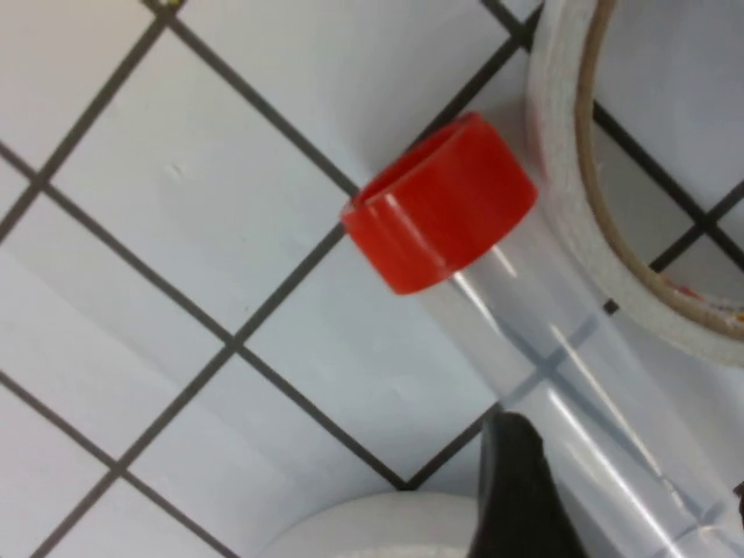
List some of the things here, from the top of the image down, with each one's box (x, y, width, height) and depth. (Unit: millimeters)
white tape roll: [528, 0, 216, 366]; 107 mm
white round object: [260, 492, 217, 66]; 135 mm

